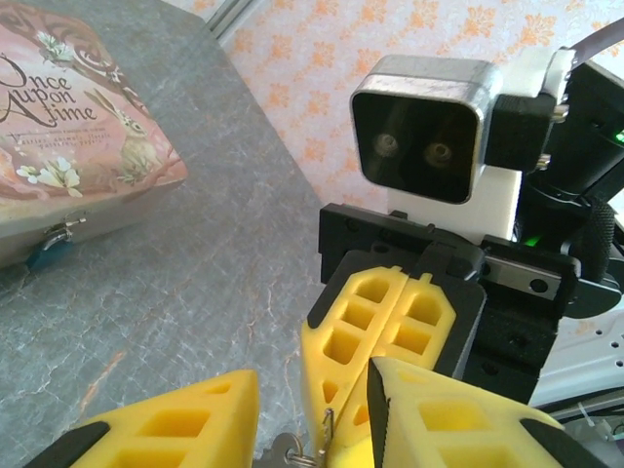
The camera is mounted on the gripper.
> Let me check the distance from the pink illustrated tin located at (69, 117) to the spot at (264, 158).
Approximately 419 mm.
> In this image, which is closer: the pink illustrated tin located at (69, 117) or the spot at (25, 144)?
The spot at (25, 144), by the look of it.
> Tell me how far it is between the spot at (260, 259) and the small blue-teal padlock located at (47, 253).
Approximately 281 mm.
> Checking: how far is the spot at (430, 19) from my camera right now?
I'd estimate 674 mm.
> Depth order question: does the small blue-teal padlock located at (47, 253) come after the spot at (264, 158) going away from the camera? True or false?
false
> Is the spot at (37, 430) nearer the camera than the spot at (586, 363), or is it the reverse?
the spot at (37, 430)
